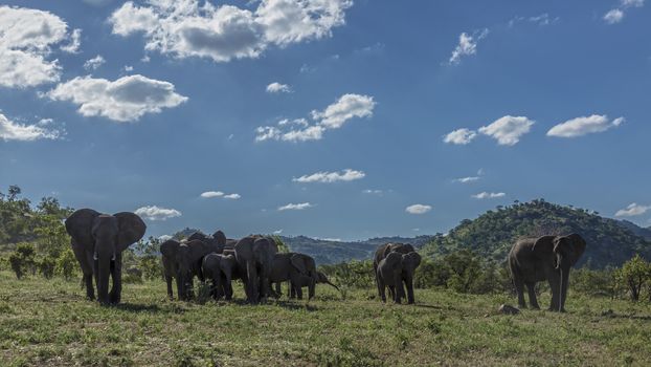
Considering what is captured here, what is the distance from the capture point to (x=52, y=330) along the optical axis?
17828 mm

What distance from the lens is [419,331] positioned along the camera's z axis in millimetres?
20547

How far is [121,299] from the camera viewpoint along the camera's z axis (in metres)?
28.8

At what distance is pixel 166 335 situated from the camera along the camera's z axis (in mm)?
17969

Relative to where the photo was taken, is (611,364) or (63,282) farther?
(63,282)

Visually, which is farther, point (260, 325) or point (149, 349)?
point (260, 325)

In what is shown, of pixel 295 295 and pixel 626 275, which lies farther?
pixel 626 275

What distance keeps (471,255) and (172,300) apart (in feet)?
165

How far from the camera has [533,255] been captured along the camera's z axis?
33.3 meters

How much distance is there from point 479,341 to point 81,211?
1971 centimetres

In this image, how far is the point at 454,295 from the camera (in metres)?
42.0

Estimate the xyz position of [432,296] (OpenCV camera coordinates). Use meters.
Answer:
(7.56, 7.93, 39.97)

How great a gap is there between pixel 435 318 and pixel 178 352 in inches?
504

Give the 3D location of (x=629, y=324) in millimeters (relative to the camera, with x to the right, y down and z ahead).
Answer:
(13148, 6088, 24516)

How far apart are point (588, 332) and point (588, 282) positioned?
54.8 metres

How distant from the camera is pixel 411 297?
1262 inches

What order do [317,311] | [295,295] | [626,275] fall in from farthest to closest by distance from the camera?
1. [626,275]
2. [295,295]
3. [317,311]

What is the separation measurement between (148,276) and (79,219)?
39.8 m

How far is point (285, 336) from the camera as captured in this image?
18.7 meters

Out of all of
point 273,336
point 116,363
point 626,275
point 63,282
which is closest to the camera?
point 116,363

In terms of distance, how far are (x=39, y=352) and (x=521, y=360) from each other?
13423 millimetres

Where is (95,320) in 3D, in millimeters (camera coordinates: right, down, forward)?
(-8238, 4898, 20328)

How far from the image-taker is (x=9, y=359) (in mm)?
14344
